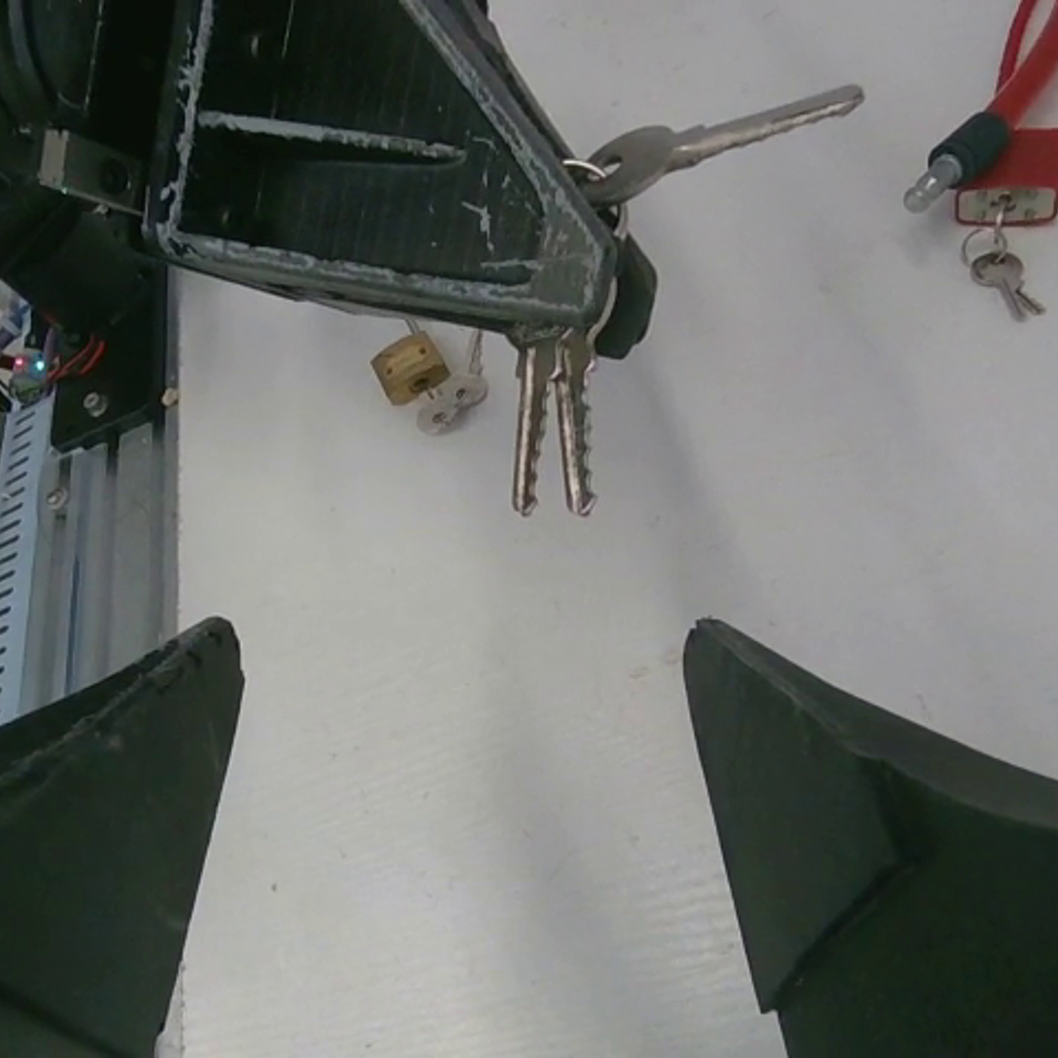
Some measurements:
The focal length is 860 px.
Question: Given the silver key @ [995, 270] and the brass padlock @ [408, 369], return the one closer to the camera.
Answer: the silver key

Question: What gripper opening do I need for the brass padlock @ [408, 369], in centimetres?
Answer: approx. 2.9 centimetres

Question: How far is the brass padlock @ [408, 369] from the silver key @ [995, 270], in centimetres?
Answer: approx. 23.4 centimetres

